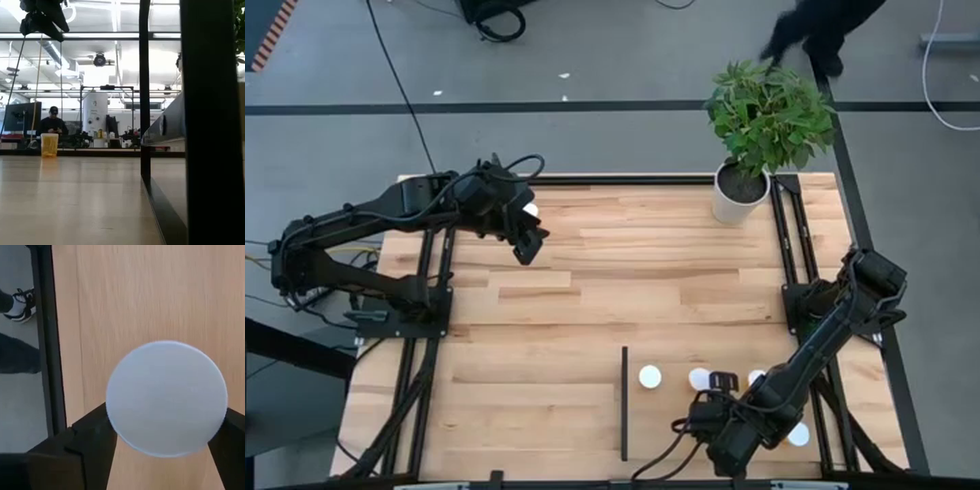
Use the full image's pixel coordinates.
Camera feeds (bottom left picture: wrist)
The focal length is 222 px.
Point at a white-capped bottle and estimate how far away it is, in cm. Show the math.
Location: (167, 398)
Opposite edges: (105, 398), (227, 398)
Apparent size = 227 − 105 = 122 px
True size ≈ 4.4 cm
Depth = focal length × true size ÷ apparent size = 222 × 4.4 ÷ 122 = 8.0 cm
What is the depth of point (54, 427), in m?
0.203
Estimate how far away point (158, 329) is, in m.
0.144
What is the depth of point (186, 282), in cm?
14.0
